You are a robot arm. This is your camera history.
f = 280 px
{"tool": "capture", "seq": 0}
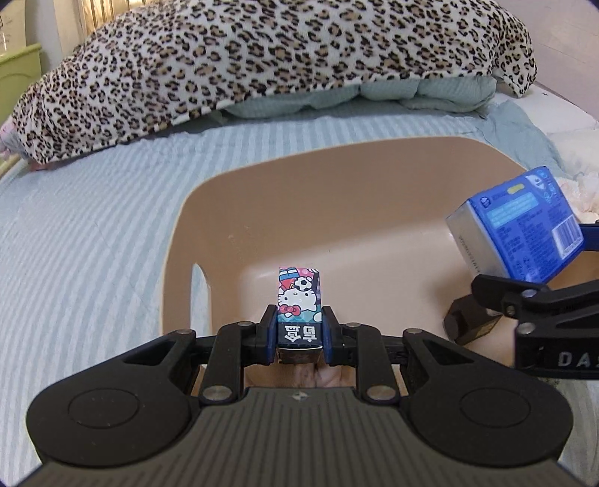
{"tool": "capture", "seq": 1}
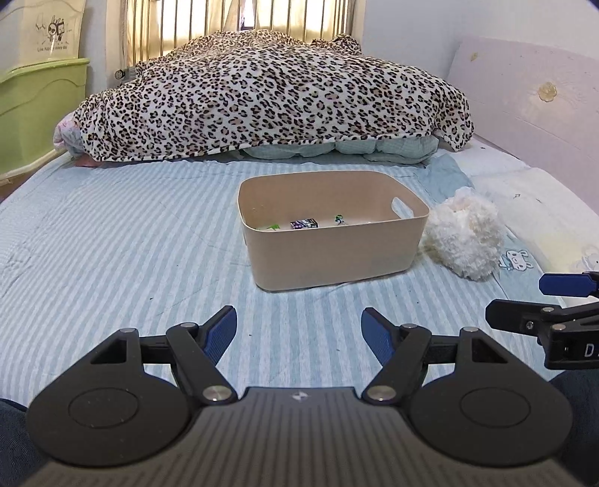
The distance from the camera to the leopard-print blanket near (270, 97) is 0.742 metres.
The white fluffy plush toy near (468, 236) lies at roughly 0.429 metres from the camera.
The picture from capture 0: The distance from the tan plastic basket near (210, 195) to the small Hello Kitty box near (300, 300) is 0.124 metres.
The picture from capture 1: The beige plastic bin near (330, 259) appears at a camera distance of 0.391 metres.
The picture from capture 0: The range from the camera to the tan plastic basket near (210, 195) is 0.214 metres.
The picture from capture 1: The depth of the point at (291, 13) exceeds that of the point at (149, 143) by 0.735 metres.
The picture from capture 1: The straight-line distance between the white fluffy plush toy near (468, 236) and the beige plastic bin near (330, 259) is 0.260 metres.
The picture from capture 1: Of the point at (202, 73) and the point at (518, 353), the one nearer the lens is the point at (518, 353).
